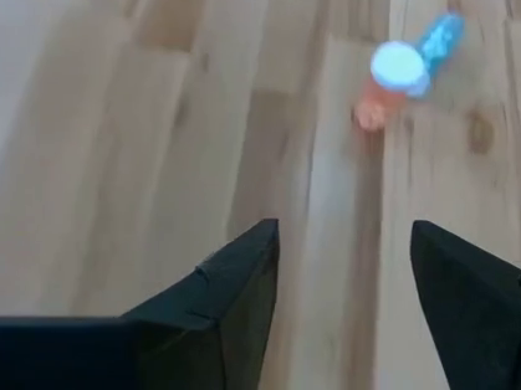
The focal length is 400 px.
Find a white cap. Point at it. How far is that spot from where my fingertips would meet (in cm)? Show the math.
Where the fingertips would meet: at (353, 240), depth ≈ 11.0 cm
White cap: at (401, 73), depth ≈ 20.5 cm
Forward = object depth − fingertip depth = 20.5 − 11.0 = 9.5 cm
Right of the fingertips ≈ 3.3 cm
Down from the fingertips ≈ -6.8 cm
Straight-line distance = √(forward² + right² + down²) = √(9.5² + 3.3² + (-6.8)²) = 12.1 cm
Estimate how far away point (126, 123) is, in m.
0.243
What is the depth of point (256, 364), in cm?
8.1
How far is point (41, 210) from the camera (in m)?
0.220
